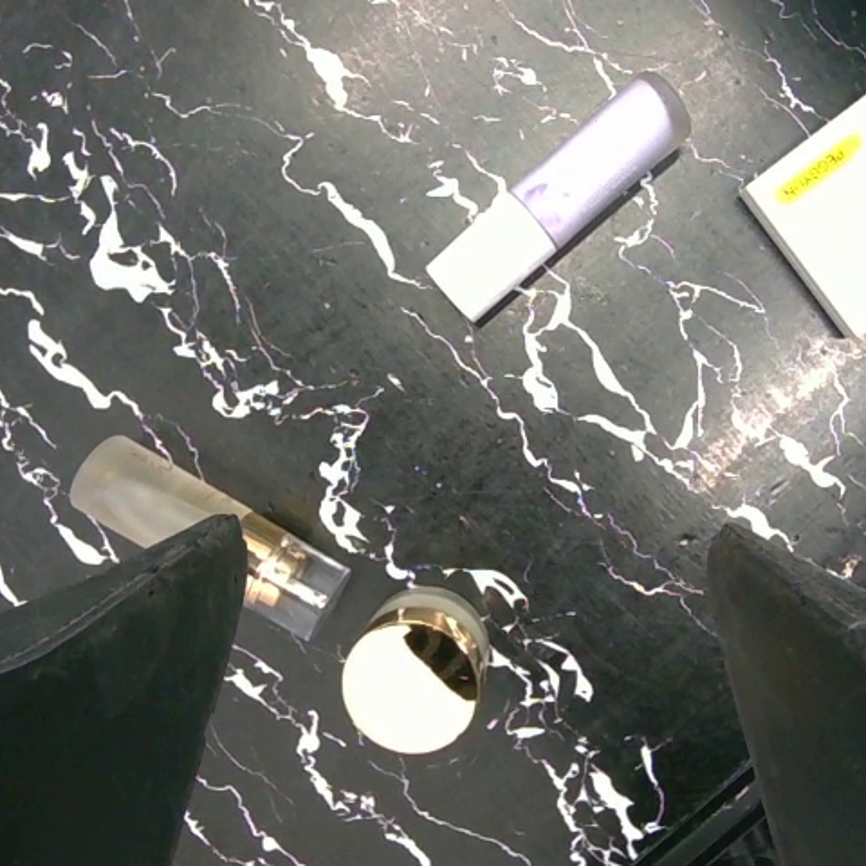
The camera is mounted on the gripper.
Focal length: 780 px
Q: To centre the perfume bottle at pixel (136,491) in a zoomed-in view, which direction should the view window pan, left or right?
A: left
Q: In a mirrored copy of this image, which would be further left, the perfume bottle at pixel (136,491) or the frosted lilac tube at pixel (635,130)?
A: the frosted lilac tube
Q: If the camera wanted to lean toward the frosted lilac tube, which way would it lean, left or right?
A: right
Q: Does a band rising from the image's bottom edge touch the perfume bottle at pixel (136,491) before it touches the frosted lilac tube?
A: yes
